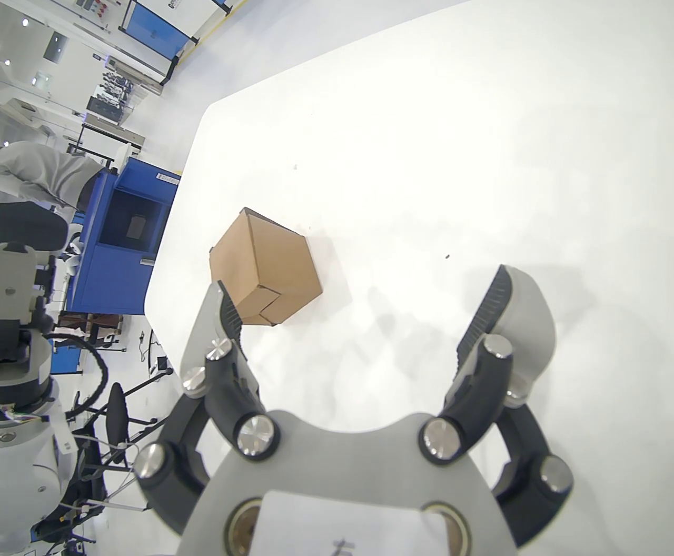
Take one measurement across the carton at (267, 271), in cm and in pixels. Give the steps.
Physical size ≈ 11.7 cm
Edges: (232, 222), (296, 312)
Size in the image = √((296 - 232)² + (312 - 222)²) = 110 px
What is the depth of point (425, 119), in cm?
24.2
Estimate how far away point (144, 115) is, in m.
4.548
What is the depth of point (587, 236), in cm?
15.5
